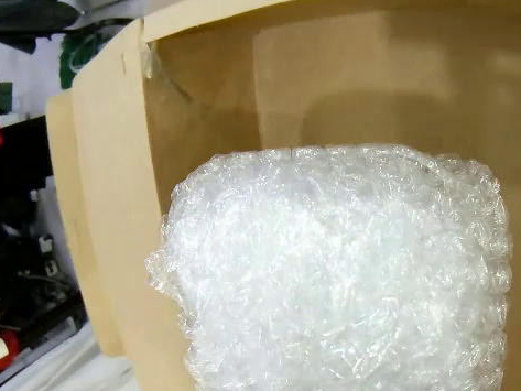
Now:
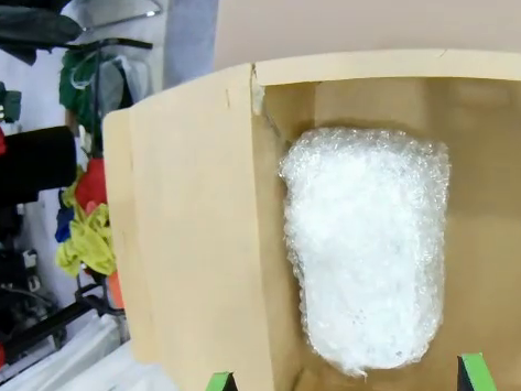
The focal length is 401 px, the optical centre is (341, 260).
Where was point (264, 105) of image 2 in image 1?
[156, 65]
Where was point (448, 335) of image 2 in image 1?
hidden
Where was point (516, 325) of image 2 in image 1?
[516, 324]
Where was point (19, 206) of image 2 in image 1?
[32, 193]
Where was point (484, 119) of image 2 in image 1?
[463, 59]
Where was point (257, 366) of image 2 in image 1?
[190, 377]
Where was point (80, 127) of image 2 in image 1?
hidden
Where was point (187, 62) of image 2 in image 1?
hidden
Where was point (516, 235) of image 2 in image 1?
[513, 210]
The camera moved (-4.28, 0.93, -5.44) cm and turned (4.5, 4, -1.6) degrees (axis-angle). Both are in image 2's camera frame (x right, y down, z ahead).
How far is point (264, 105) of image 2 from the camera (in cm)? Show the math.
Match in image 1: (156, 65)
Lens distortion: too large to triangulate
Depth by eye ≈ 19.6 cm
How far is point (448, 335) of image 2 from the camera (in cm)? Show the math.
Match in image 1: hidden, so can't triangulate
Depth by eye ≈ 28.9 cm
